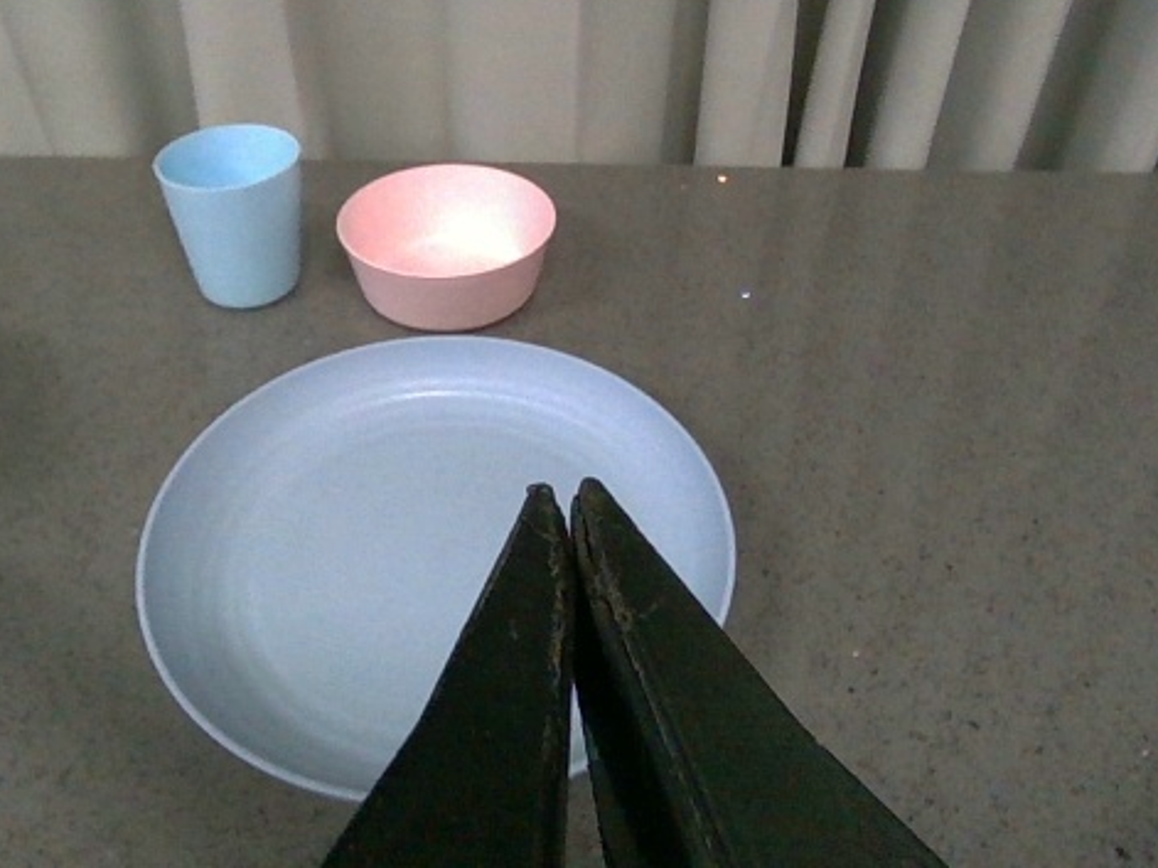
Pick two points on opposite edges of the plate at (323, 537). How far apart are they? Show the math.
True size ≈ 22.3 cm
Edges: (158, 666), (670, 415)
Size in the image = √((670 − 158)² + (666 − 415)²) = 570 px
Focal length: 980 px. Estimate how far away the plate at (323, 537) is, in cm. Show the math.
Distance = focal length × true size ÷ size in the image = 980 × 22.3 ÷ 570 = 38.3 cm
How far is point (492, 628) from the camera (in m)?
0.076
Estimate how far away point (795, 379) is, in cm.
49.3
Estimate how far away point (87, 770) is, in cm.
32.4
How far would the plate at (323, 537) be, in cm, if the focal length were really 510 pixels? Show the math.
Distance = focal length × true size ÷ size in the image = 510 × 22.3 ÷ 570 = 20.0 cm
